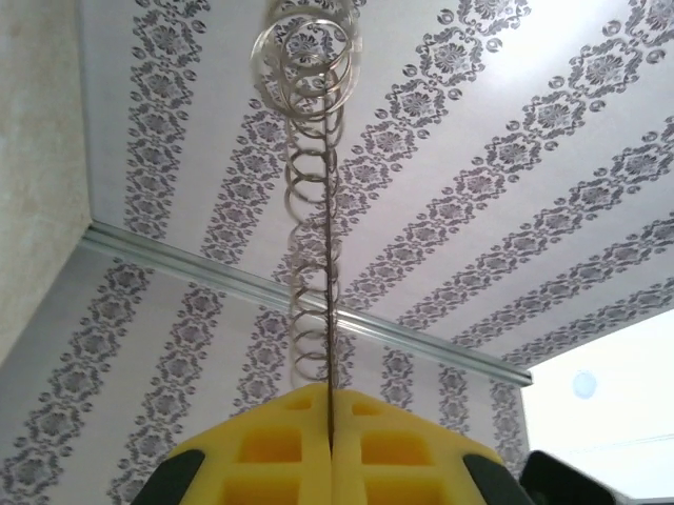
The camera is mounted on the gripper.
1. Next: pixel (593, 369) or pixel (647, 257), which is closer to the camera?
pixel (647, 257)
2. How distant is pixel (224, 358) from pixel (226, 410)?
approx. 88 mm
3. Now determine: pixel (616, 343) or pixel (224, 358), which is farther from the camera?
pixel (616, 343)
4. Is pixel (122, 159) set back farther from the camera than pixel (389, 352)? (yes/no)
no
5. Range to pixel (226, 410)?
approx. 672 mm
6. What is the direct line distance between pixel (593, 369) and pixel (616, 343)?
approx. 95 mm
